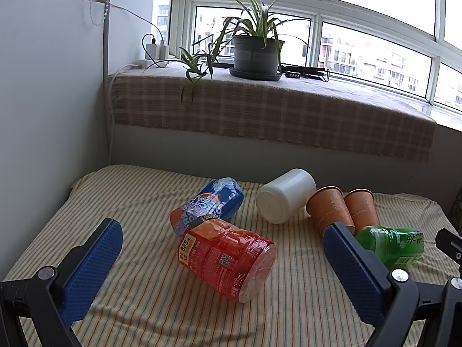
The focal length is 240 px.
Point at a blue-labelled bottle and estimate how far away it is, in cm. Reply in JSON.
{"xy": [208, 206], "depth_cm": 33.8}
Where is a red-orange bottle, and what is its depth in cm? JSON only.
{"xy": [230, 262], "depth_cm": 23.1}
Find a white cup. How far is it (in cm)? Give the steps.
Pixel: (286, 195)
Endpoints: (273, 180), (298, 211)
Apparent size = √((298 - 273)² + (211 - 180)²) = 40 px
Physical size ≈ 6.6 cm
Depth = focal length × physical size / apparent size = 240 × 6.6 / 40 = 39.6 cm
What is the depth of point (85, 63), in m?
0.477
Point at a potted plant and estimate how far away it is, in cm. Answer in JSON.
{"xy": [257, 54], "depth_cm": 59.4}
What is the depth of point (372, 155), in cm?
55.9
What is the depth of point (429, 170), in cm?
54.9
